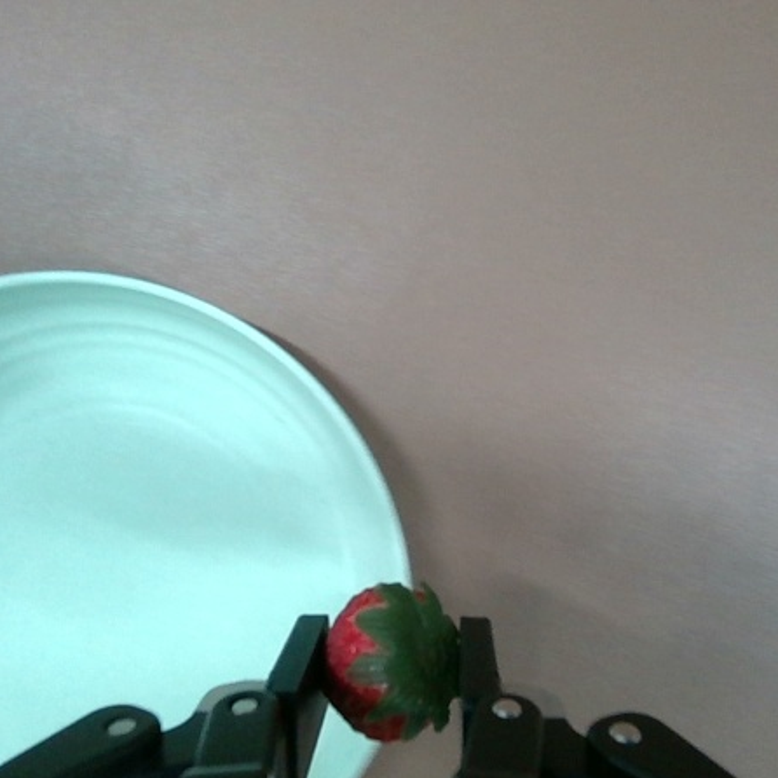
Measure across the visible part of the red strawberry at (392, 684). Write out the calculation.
Physical size ≈ 3.2 cm
Edges: (392, 585), (392, 742)
Apparent size = 742 - 585 = 157 px
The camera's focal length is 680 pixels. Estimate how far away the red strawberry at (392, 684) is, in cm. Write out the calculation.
Depth = focal length * physical size / apparent size = 680 * 3.2 / 157 = 13.9 cm
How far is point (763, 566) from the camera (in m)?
0.232
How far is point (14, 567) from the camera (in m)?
0.221
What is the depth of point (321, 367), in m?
0.222
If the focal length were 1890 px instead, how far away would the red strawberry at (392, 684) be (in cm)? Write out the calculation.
Depth = focal length * physical size / apparent size = 1890 * 3.2 / 157 = 38.5 cm
